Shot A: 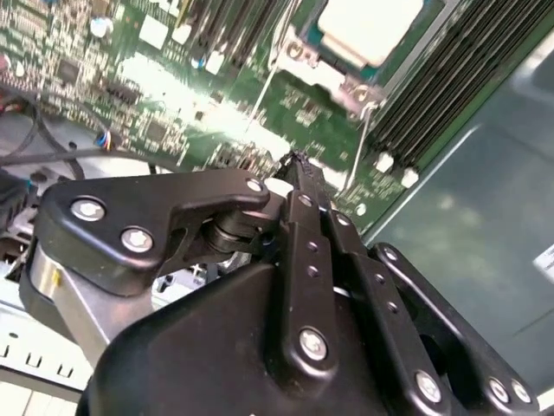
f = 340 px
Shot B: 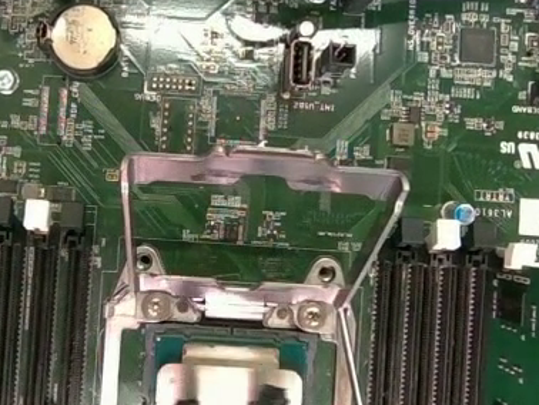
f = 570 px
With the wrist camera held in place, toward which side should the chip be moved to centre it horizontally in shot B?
left

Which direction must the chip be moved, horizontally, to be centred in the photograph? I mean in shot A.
right

